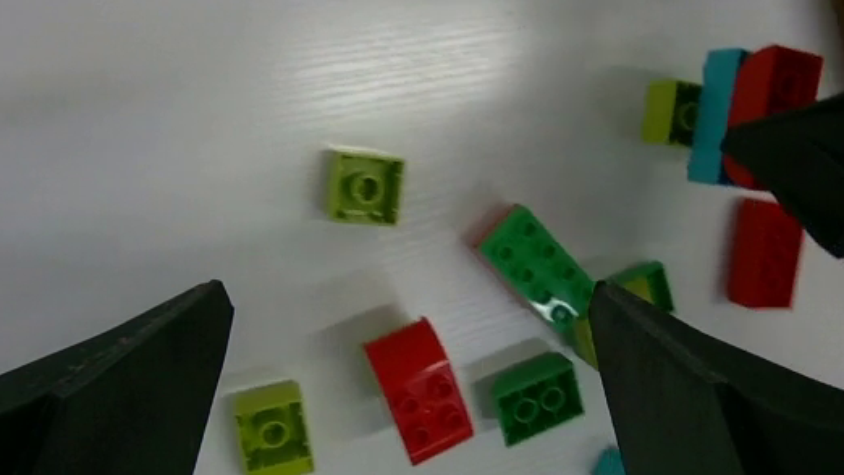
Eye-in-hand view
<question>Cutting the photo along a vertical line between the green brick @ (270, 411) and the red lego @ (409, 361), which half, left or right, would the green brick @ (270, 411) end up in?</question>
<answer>left</answer>
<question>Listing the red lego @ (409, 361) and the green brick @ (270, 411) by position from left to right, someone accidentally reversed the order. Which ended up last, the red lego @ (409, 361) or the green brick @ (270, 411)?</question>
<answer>the green brick</answer>
